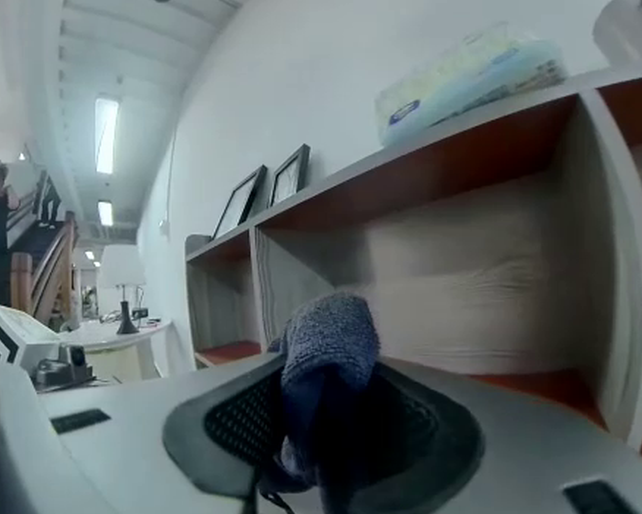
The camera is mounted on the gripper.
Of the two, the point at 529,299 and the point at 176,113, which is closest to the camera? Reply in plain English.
The point at 529,299, by the look of it.

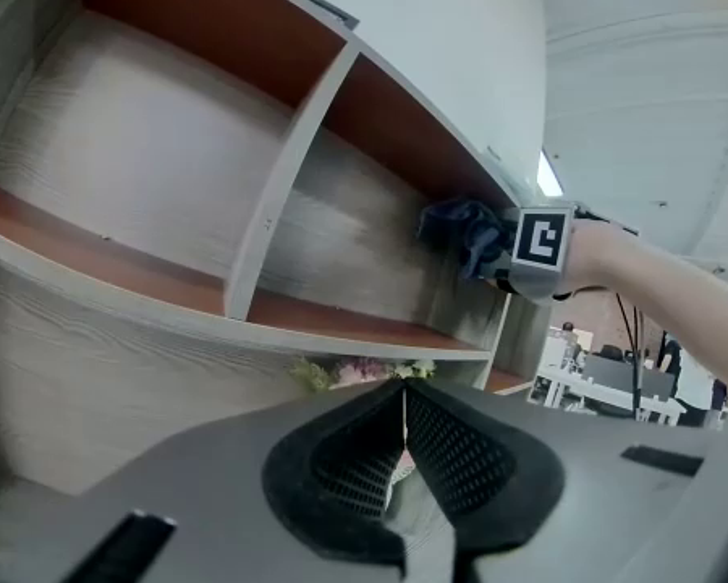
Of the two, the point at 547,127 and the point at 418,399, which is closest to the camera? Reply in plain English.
The point at 418,399, by the look of it.

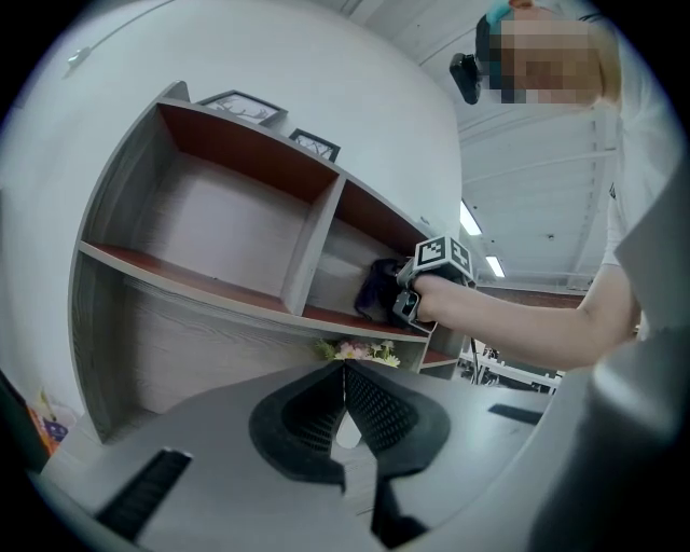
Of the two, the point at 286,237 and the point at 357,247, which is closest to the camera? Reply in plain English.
The point at 286,237, by the look of it.

